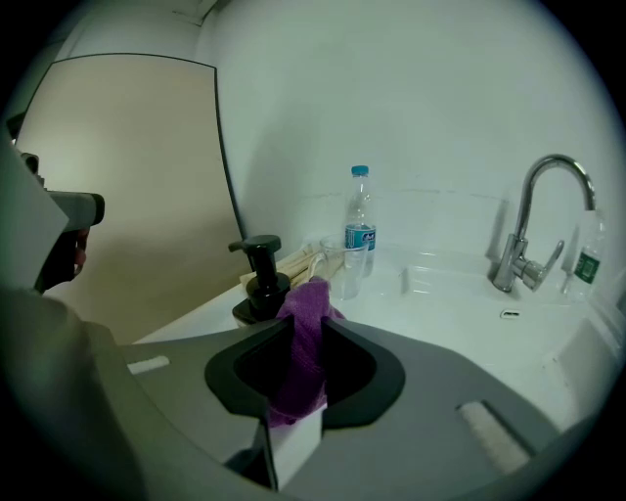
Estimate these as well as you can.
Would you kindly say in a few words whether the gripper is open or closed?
Closed around some fabric

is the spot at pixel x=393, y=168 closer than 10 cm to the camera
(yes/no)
no

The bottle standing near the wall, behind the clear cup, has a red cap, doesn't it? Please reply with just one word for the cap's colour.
Blue

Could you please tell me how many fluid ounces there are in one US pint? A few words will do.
16 US fluid ounces

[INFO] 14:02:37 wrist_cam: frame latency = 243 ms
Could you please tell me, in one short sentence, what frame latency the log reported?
The log reported a frame latency of 243 ms.

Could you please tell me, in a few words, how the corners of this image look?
Dark, with a rounded fisheye border

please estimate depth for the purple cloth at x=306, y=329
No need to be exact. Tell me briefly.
9 cm, roughly.

